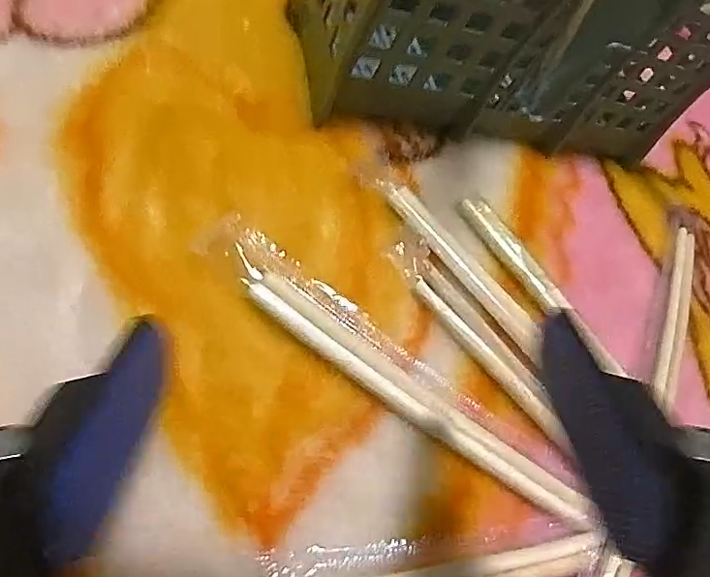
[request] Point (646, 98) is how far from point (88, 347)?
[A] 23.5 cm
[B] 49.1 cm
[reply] [A]
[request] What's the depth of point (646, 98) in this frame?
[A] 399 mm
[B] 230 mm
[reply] [B]
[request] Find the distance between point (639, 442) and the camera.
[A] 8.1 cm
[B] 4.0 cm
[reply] [A]
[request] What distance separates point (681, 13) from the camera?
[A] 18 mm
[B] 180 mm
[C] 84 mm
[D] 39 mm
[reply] [B]
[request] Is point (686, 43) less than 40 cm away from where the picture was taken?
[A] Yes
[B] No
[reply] [A]
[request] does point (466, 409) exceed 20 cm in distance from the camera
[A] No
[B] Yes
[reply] [A]
